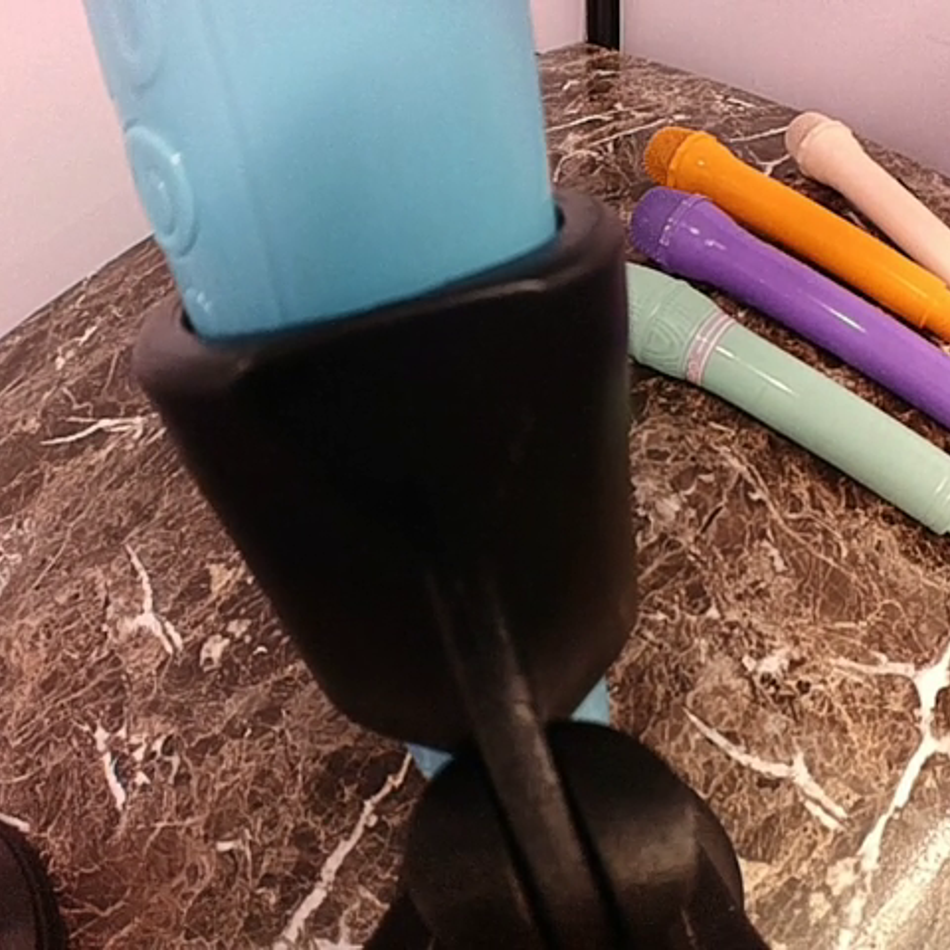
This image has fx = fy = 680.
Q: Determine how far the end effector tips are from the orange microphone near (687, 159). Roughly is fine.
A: 40 cm
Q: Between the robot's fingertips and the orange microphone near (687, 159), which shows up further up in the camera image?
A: the orange microphone near (687, 159)
